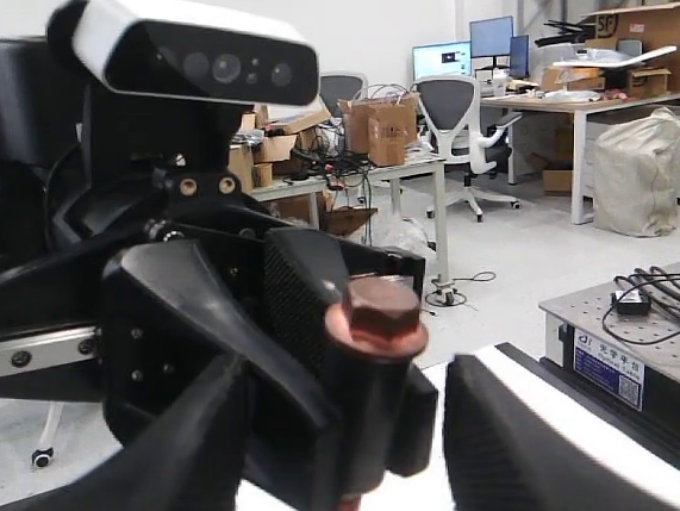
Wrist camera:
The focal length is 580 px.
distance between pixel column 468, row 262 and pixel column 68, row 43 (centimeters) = 281
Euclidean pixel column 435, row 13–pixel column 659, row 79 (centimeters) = 173
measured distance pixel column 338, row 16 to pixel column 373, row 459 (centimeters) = 408
